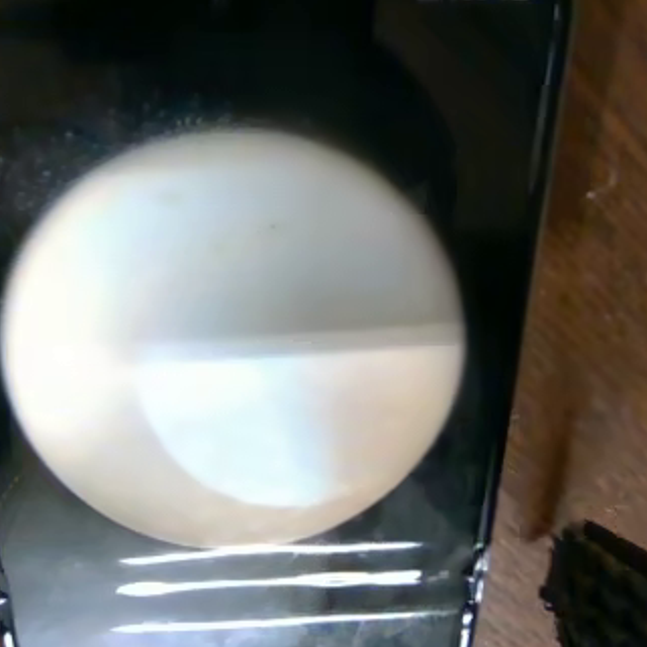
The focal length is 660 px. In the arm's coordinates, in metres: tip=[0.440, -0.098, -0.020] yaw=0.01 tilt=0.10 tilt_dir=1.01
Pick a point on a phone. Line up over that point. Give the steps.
Phone: at (51, 57)
Where the gripper would land: (254, 553)
Error right in the image ≈ -0.021 m
Error up in the image ≈ 0.066 m
Image right, in the arm's axes = (cos(yaw), sin(yaw)) = (cos(0.01), sin(0.01)) = (1.000, 0.010)
Image up, in the arm's axes = (-sin(yaw), cos(yaw)) = (-0.010, 1.000)
Move = error right * image right + error up * image up = -0.021 * (1.000, 0.010) + 0.066 * (-0.010, 1.000) = (-0.022, 0.066) m
Target = tip + move = (0.440, -0.098) + (-0.022, 0.066) = (0.418, -0.032) m
Distance to move = sqrt((-0.022)^2 + 0.066^2) = 0.070 m
Already lined up (within 0.02 m)? 0.070 >= 0.02, so no
